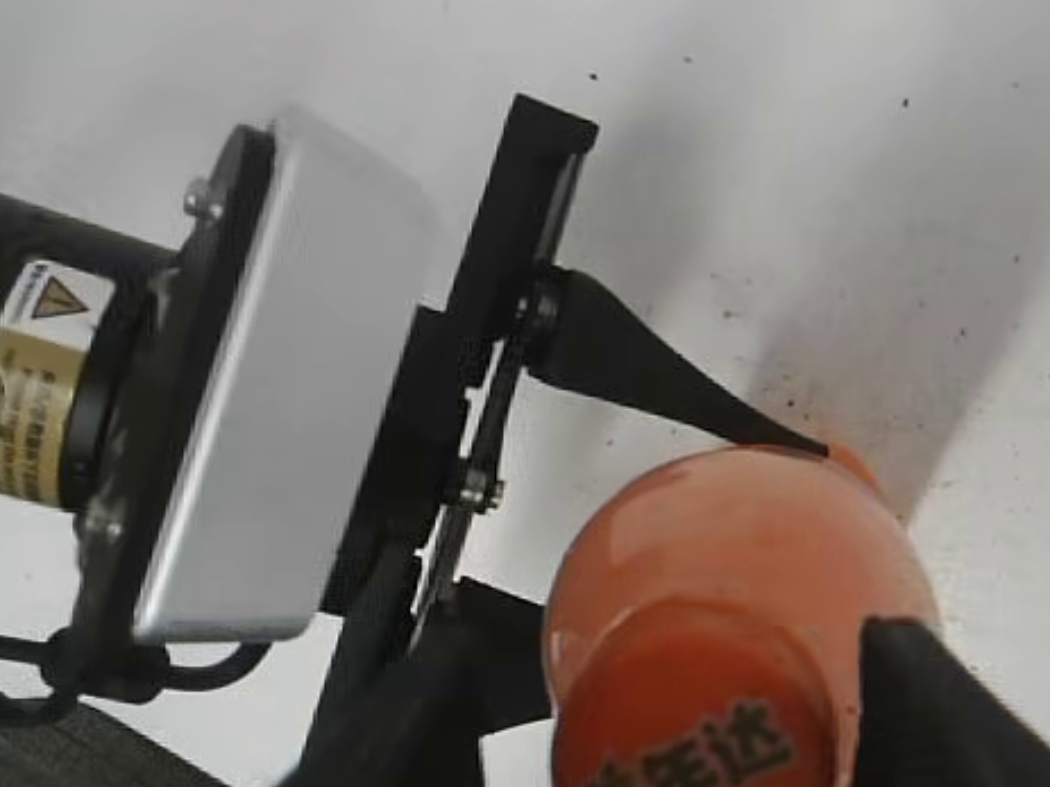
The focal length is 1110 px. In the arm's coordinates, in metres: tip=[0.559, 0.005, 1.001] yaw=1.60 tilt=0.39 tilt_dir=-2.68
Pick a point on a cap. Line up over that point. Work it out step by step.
Cap: pixel (697, 781)
Spot straight below the gripper: (669, 709)
Offset right in the image ≈ 0.005 m
Offset up in the image ≈ -0.004 m
Image right, in the arm's axes = (cos(yaw), sin(yaw)) = (cos(1.60), sin(1.60)) = (-0.029, 1.000)
Image up, in the arm's axes = (-sin(yaw), cos(yaw)) = (-1.000, -0.029)
Move = offset right × image right + offset up × image up = 0.005 × (-0.029, 1.000) + (-0.004) × (-1.000, -0.029) = (0.004, 0.005) m
Target = tip + move = (0.559, 0.005) + (0.004, 0.005) = (0.563, 0.010) m
Length of the move = √(0.004² + 0.005²) = 0.006 m
Lined up already (within 0.02 m)? 0.006 < 0.02, so yes
